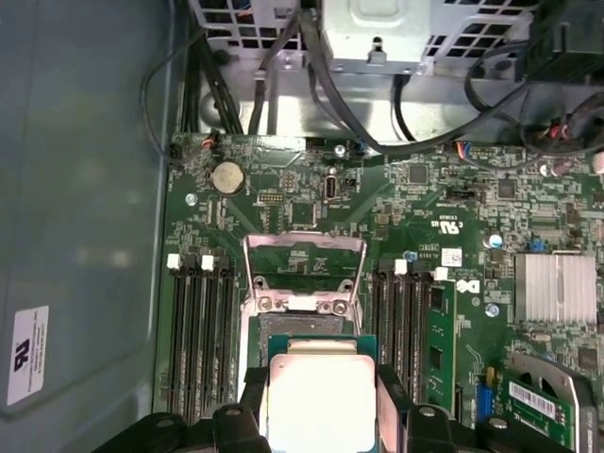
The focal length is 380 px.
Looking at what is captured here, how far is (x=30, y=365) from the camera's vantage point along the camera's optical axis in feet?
0.42

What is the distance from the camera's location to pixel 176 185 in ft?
0.79

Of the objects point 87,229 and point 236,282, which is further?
point 236,282

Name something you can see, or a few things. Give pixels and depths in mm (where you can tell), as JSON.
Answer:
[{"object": "cpu cover", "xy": [305, 242]}, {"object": "finned heat sink", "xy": [558, 289], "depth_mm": 225}]

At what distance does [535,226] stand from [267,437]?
0.21 m

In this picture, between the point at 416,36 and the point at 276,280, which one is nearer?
the point at 416,36

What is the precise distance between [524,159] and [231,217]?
19.5 cm

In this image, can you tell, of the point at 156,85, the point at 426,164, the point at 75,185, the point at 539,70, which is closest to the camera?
the point at 75,185

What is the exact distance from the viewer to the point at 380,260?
0.22 m

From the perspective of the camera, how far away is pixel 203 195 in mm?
242

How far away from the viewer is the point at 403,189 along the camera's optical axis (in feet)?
0.80

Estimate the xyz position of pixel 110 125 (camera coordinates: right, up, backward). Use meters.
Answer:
(-0.089, 0.049, -0.175)

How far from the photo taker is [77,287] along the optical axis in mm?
153

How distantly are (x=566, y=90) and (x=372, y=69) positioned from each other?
153 mm

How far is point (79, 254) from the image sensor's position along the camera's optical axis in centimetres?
15.4

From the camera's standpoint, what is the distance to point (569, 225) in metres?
0.24

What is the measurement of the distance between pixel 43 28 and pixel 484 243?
247 mm

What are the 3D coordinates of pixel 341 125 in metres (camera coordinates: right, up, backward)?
(0.028, 0.071, -0.254)
